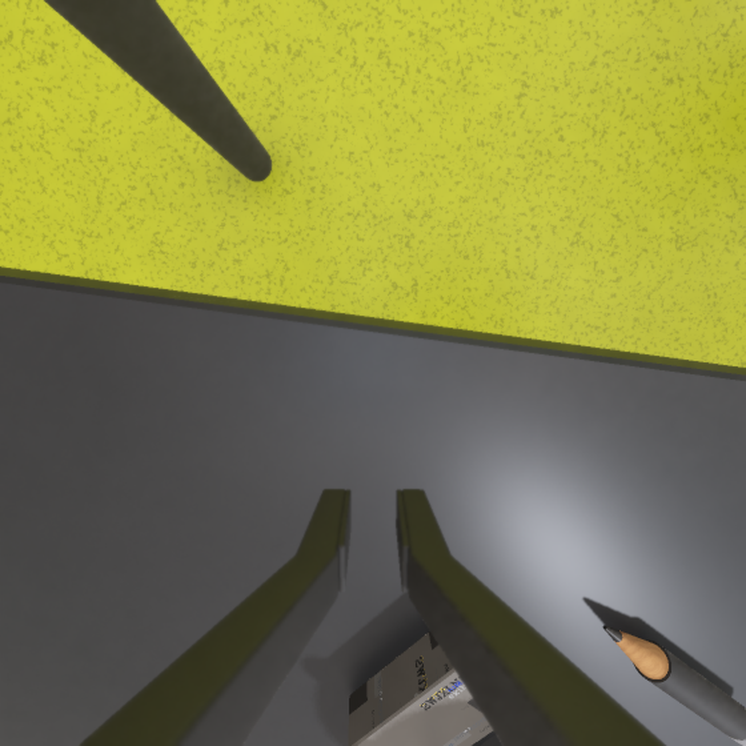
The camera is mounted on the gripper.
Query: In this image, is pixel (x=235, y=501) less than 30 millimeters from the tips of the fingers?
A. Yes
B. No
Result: B
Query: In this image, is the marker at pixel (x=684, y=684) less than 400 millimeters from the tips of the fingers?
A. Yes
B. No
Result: A
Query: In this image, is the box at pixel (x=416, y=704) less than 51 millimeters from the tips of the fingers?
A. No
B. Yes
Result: A
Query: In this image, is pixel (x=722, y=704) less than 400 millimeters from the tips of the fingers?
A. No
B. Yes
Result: B
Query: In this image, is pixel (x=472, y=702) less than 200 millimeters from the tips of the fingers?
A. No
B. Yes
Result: B
